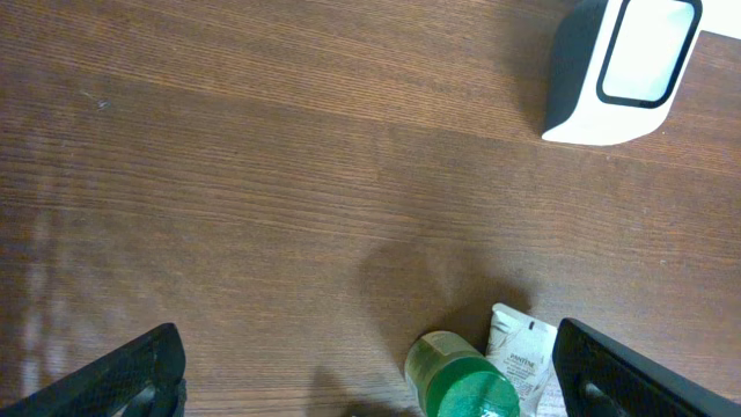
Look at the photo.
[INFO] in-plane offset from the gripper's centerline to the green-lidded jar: 6 centimetres to the right, then 16 centimetres down
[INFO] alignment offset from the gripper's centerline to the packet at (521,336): 15 centimetres to the right, then 20 centimetres down
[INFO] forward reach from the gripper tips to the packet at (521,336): 20 centimetres
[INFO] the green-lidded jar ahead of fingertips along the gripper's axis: 12 centimetres
